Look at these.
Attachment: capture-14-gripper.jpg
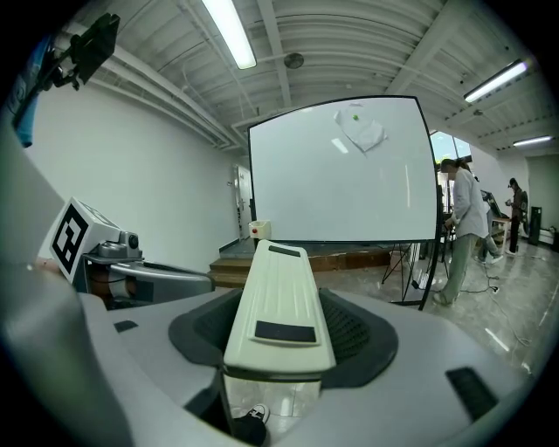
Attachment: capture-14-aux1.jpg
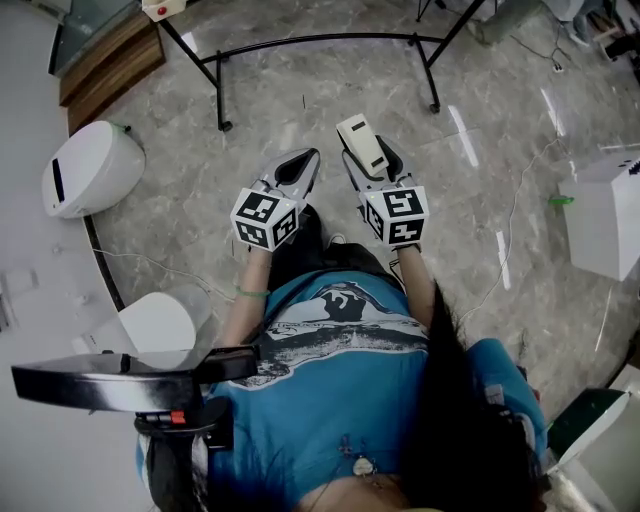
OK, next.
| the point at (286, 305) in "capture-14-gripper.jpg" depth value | 0.066 m |
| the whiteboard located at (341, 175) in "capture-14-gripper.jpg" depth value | 0.701 m |
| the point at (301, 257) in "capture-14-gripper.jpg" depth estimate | 0.112 m |
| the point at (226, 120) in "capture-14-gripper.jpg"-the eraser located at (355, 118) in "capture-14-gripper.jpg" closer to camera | the eraser located at (355, 118) in "capture-14-gripper.jpg" |
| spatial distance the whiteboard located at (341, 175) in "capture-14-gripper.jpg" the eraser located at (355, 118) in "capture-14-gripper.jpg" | 0.377 m |
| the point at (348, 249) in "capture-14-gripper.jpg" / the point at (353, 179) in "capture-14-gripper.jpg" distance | 1.681 m |
